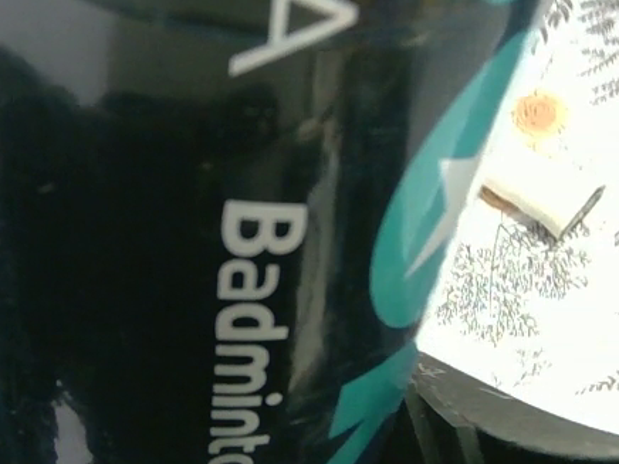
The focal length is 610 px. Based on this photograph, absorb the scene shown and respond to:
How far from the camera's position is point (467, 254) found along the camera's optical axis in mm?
324

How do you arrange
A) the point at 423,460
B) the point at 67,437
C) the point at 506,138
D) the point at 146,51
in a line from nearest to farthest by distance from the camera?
the point at 146,51 < the point at 67,437 < the point at 423,460 < the point at 506,138

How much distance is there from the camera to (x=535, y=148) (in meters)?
0.345

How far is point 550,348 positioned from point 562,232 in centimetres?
5.4

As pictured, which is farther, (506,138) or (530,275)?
(506,138)

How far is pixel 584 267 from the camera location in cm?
31.3

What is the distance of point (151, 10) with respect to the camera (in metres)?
0.045

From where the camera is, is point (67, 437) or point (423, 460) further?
point (423, 460)

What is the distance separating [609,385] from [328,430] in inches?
9.84

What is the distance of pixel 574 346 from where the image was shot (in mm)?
297

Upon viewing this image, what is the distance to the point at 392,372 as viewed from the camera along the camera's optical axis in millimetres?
80

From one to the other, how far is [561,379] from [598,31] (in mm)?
201

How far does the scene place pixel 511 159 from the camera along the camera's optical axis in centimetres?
31.9

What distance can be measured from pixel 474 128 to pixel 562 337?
26.3 cm

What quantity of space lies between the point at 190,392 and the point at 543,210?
0.901ft

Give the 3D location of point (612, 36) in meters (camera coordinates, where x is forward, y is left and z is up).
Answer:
(0.370, -0.164, 0.108)

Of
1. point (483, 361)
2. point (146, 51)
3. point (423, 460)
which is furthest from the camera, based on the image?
point (483, 361)

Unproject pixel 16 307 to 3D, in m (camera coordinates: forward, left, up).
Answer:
(0.061, 0.031, -0.008)

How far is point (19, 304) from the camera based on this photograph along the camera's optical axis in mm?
60

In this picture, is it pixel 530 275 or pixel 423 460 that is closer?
pixel 423 460

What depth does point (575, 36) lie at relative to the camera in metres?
0.373

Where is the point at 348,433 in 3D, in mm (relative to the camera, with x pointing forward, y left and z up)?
(80, -5, -26)
